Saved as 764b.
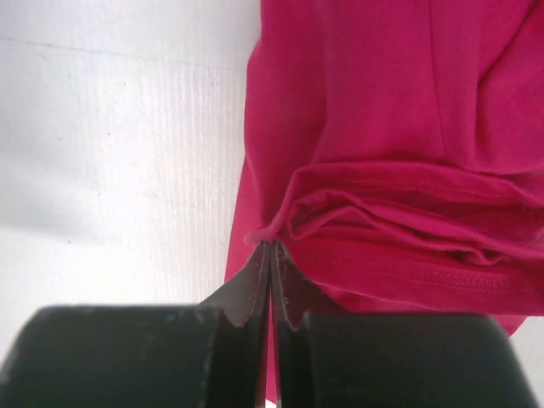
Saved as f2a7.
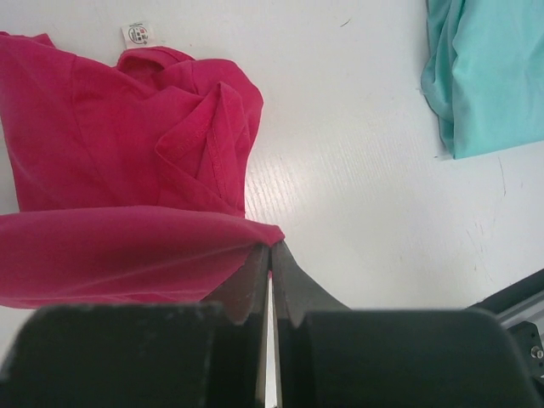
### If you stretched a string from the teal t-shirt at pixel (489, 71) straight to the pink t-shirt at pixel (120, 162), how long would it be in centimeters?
36.6 cm

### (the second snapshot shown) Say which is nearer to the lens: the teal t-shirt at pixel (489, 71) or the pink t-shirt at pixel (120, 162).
the pink t-shirt

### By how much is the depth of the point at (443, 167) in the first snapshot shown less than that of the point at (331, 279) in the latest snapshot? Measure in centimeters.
19.7 cm

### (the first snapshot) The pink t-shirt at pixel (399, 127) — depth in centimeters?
14.3 cm

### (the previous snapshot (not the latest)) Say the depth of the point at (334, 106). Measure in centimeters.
14.6 cm

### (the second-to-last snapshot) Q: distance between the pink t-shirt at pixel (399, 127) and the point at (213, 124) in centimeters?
10.1 cm

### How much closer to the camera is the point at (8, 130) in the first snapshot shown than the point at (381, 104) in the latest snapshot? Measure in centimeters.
12.9 cm

